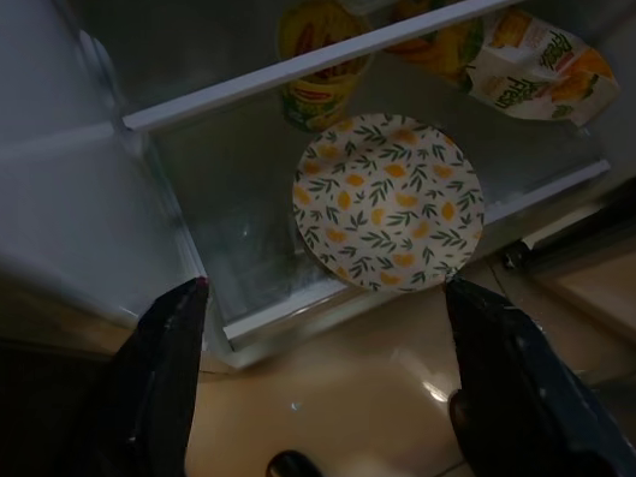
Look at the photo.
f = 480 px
Q: What's the spatial distance between pixel x=429, y=64 and the plate at x=388, y=202 in cm?
A: 10.7
Q: What's the range from the camera to the plate at x=388, y=202 in cm?
A: 33.7
Q: What's the distance from my viewpoint to pixel x=474, y=188 in cm?
A: 34.4
Q: I need to know which of pixel x=429, y=64 and pixel x=178, y=302 is farther from the camera.
A: pixel x=429, y=64
Q: Pixel x=172, y=106 — depth in cm?
A: 19.5
Q: Under 50 centimeters from the camera, pixel x=451, y=79? Write 1 for yes and 0 for no.
A: 1
Q: Now find how far pixel x=178, y=302 is from pixel x=451, y=79. (Unit: cm)
A: 31.9
